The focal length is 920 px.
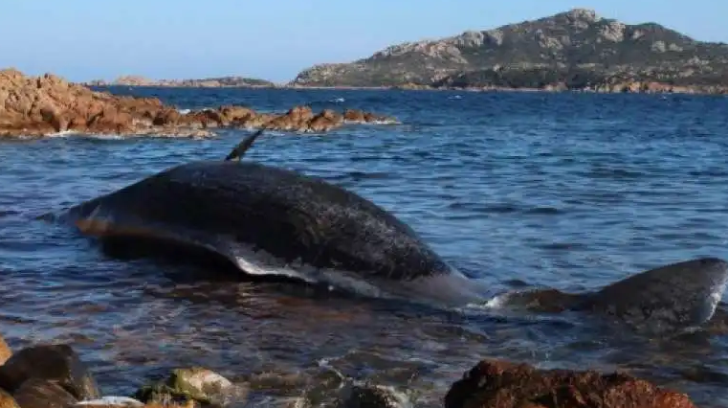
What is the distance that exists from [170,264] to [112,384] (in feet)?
8.04

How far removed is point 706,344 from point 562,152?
23.3m

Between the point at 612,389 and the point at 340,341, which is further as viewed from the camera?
the point at 340,341

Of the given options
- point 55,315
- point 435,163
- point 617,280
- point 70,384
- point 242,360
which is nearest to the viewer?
point 70,384

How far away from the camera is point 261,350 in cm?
595

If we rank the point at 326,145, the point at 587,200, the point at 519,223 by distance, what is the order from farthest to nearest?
the point at 326,145 > the point at 587,200 > the point at 519,223

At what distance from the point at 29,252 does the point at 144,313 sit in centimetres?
261

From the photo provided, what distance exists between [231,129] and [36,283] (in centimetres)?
3481

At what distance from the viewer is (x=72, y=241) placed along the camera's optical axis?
8568 millimetres

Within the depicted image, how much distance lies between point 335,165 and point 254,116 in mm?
23177

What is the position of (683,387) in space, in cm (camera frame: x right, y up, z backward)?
(185, -106, -535)

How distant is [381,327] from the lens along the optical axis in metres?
6.36

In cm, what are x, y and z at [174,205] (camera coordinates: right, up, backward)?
(-148, -1, -719)

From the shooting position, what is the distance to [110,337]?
619 centimetres

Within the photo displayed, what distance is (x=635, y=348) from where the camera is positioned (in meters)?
5.97

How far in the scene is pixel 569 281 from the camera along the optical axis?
27.7 ft

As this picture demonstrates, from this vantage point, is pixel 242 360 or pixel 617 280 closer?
pixel 242 360

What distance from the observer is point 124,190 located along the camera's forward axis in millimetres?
7729

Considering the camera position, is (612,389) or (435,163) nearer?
(612,389)

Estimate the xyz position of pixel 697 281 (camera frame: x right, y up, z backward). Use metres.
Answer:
(2.23, -0.51, -6.14)

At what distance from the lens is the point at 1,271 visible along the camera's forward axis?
27.0 ft

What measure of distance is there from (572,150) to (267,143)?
11270 millimetres

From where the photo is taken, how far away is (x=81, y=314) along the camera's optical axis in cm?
679
